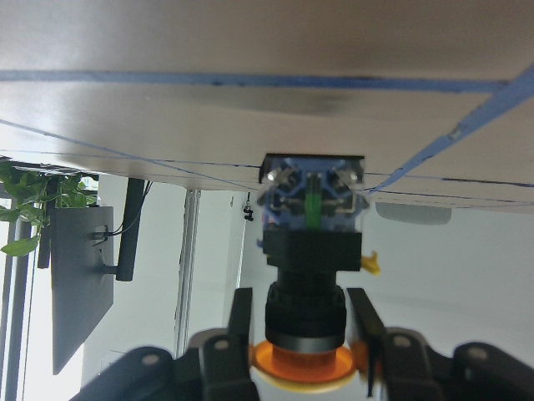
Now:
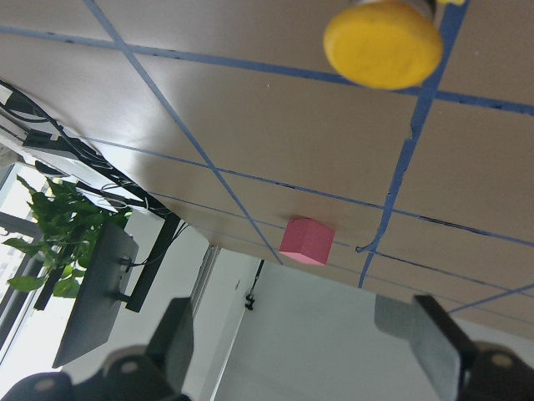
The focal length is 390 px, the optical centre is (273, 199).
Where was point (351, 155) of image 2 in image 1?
[339, 149]
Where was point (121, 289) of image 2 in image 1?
[105, 261]
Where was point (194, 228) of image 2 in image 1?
[163, 183]
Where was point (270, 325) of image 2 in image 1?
hidden
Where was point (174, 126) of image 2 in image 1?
[52, 140]
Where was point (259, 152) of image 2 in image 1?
[195, 150]
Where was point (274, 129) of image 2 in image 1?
[200, 136]
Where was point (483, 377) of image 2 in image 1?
on the gripper
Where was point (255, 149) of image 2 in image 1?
[187, 149]
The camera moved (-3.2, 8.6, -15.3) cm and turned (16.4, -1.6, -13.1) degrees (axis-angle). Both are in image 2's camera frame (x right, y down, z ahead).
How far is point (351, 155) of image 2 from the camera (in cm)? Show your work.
Same point in image 1: (339, 149)
Lens distortion: small
Without the rotation = (339, 149) rotated by (-16.4, 1.6, 13.1) degrees = (348, 278)
Parallax in y = 278 - 155 = 123 px
Pixels from centre = 278 - 199 = 79 px
Depth = (focal length × move down - pixels from centre × move ahead) / parallax = (390 × 8.6 - 79 × (-15.3)) / 123 = (3354 - (-1208.7)) / 123 = 4562.7 / 123 = 37.1 cm
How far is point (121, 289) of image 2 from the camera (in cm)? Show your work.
Same point in image 1: (105, 261)
Lens distortion: small
Without the rotation = (105, 261) rotated by (-16.4, 1.6, 13.1) degrees = (82, 339)
Parallax in y = 339 - 289 = 50 px
Pixels from centre = 339 - 199 = 140 px
Depth = (focal length × move down - pixels from centre × move ahead) / parallax = (390 × 8.6 - 140 × (-15.3)) / 50 = (3354 - (-2142)) / 50 = 5496 / 50 = 109.9 cm
